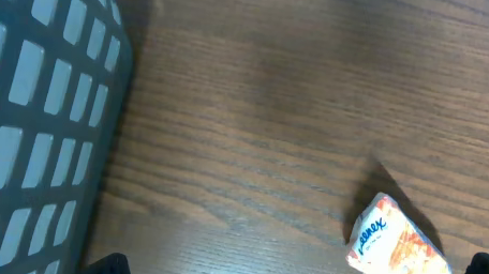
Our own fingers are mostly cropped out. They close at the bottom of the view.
Prompt: How much lateral travel brings the tool tip in line with the grey basket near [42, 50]?
Response: 0.109 m left, more or less.

Prompt: Depth to the grey basket, please.
Response: It's 0.149 m away.

